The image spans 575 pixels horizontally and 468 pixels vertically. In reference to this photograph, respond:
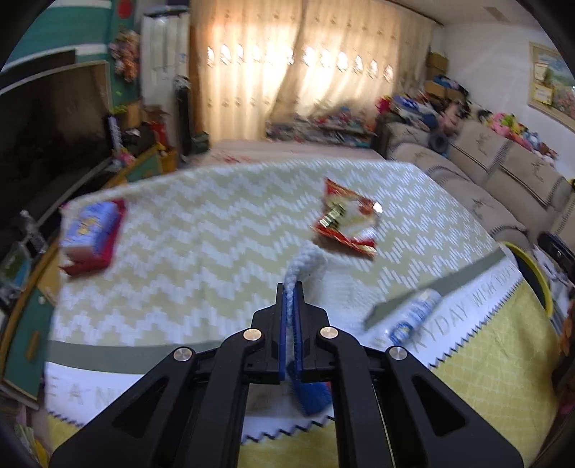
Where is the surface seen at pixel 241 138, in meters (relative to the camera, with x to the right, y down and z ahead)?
(-0.545, -1.228, 2.520)

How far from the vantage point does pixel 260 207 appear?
260mm

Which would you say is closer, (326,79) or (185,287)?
(185,287)

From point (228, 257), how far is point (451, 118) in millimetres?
2662

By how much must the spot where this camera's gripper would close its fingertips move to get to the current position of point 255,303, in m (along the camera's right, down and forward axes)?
(-0.023, 0.016, 0.034)

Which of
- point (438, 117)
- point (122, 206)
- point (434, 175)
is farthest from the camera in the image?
point (438, 117)

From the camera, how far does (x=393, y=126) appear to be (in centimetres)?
186.6

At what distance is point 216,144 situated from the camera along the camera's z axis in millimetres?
2218

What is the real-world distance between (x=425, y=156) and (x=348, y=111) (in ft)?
4.318

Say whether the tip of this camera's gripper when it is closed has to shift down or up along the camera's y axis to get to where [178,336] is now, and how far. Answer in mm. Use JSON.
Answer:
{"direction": "down", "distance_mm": 36}

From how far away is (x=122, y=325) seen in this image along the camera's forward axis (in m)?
0.131

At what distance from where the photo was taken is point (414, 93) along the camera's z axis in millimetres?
2029

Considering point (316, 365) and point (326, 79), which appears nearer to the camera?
point (316, 365)

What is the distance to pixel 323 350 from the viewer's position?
7.0 cm

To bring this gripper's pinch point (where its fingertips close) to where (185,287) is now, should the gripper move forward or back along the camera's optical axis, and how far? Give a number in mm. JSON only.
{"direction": "forward", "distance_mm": 38}

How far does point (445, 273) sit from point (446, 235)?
0.083 metres

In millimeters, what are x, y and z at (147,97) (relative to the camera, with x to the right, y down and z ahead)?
(-1385, -1411, 1568)

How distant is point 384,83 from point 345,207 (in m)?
2.890

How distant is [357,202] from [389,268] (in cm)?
9.5

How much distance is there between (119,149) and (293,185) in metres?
1.721

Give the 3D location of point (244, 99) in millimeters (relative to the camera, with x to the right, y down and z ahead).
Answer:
(-481, -1635, 2223)

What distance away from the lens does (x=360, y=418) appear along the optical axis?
3.8 cm

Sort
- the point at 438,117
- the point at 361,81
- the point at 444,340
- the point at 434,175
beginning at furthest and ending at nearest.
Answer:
the point at 361,81
the point at 438,117
the point at 434,175
the point at 444,340

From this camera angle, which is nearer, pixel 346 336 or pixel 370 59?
pixel 346 336

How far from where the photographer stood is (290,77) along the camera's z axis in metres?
2.105

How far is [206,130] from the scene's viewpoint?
7.888ft

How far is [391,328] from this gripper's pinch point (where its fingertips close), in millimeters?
83
